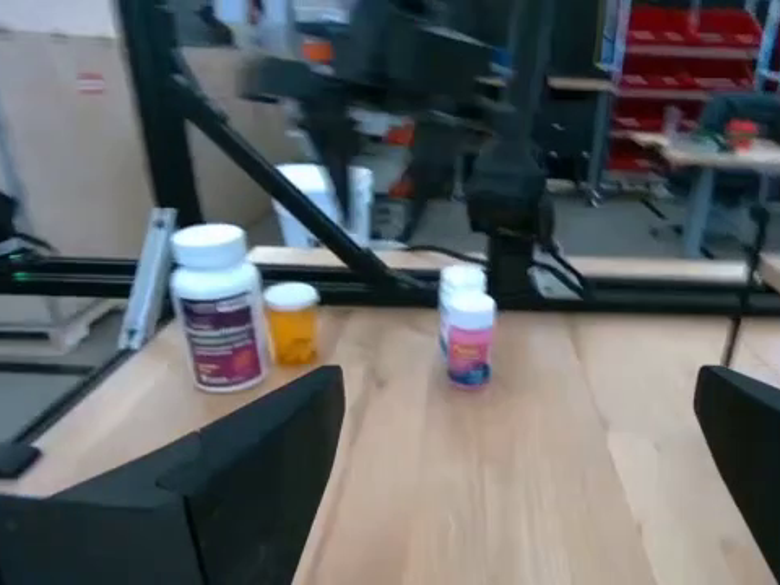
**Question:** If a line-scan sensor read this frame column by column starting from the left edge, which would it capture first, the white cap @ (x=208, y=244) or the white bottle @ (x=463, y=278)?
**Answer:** the white cap

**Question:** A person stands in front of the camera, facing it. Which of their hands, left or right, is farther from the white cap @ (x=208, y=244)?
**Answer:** left

